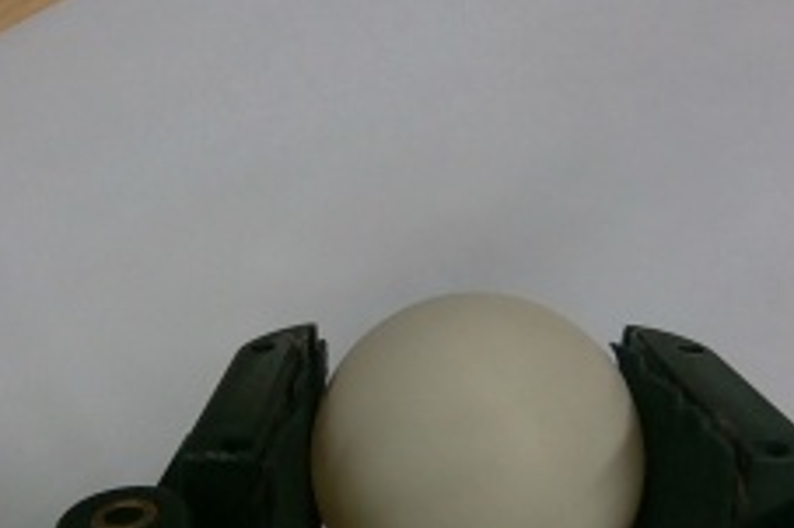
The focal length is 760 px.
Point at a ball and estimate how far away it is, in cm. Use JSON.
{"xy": [477, 449], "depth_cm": 8.2}
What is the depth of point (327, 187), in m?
0.245
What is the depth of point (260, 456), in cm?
7.5
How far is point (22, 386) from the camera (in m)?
0.225
